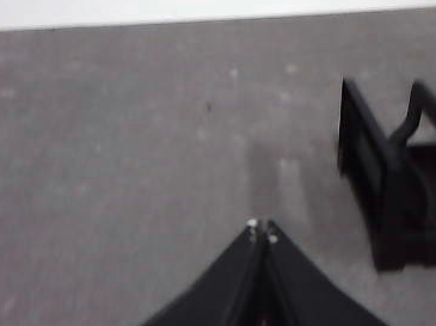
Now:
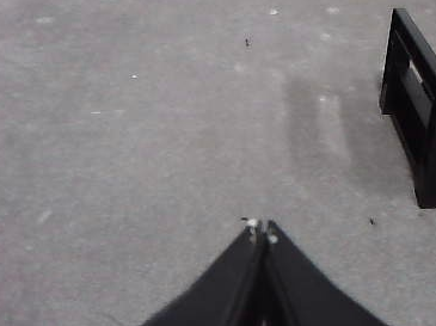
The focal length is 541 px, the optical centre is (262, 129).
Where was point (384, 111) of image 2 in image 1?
[341, 173]
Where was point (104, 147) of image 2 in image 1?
[69, 226]
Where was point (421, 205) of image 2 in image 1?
[378, 270]
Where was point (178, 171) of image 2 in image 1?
[143, 247]
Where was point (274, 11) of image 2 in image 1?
[234, 72]
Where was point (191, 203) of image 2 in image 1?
[156, 281]
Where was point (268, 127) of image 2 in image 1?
[230, 195]
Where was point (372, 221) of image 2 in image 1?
hidden
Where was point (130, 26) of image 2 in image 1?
[94, 95]
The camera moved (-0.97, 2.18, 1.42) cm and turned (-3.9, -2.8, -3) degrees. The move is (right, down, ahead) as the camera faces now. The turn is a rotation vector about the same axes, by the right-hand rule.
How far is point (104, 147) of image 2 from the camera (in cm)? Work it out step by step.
In image 1: (69, 226)
Lens distortion: small
Corrected for the turn = (69, 226) rotated by (3.9, 2.8, 3) degrees = (96, 178)
Shift in y = 178 - 147 = 31 px
Pixels from centre = 178 - 129 = 49 px
Depth = (focal length * move down - pixels from centre * move ahead) / shift = (541 * 2.18 - 49 * 1.42) / 31 = (1179.38 - 69.58) / 31 = 1109.8 / 31 = 35.8 cm
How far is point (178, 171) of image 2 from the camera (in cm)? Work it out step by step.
In image 1: (143, 247)
Lens distortion: small
Corrected for the turn = (143, 247) rotated by (3.9, 2.8, 3) degrees = (167, 202)
Shift in y = 202 - 171 = 31 px
Pixels from centre = 202 - 129 = 73 px
Depth = (focal length * move down - pixels from centre * move ahead) / shift = (541 * 2.18 - 73 * 1.42) / 31 = (1179.38 - 103.66) / 31 = 1075.72 / 31 = 34.7 cm
